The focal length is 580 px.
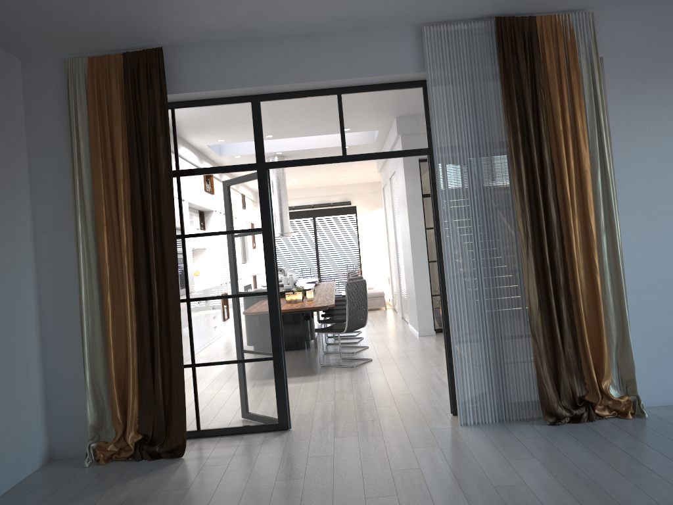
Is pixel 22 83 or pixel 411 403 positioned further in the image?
pixel 411 403

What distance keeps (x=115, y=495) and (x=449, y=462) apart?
2.09 meters

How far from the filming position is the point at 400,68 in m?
4.50

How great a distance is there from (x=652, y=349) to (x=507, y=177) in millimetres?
1714

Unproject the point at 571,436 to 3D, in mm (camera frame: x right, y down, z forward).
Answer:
(1583, 1345, 3925)

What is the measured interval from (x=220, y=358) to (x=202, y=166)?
1.55 metres

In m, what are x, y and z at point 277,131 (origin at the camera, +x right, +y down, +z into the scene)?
(-0.48, -0.86, 4.71)

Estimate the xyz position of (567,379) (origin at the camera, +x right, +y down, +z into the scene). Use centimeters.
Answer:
(169, 104, 425)

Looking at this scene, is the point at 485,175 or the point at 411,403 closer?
the point at 485,175

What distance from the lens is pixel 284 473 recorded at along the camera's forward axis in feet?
12.2

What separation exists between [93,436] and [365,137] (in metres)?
3.09

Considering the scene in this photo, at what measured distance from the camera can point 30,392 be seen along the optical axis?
4238 mm

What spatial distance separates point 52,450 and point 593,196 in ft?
14.9

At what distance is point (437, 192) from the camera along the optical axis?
443 centimetres

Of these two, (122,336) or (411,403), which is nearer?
(122,336)

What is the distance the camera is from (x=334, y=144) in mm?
4707

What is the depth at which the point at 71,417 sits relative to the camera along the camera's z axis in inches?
175

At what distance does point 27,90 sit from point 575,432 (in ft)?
15.6

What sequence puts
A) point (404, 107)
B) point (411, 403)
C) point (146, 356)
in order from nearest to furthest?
point (146, 356)
point (404, 107)
point (411, 403)

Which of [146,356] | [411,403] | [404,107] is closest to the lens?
[146,356]

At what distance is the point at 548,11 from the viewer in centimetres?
447

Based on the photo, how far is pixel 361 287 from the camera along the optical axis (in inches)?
283

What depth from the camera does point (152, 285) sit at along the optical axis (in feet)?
14.1
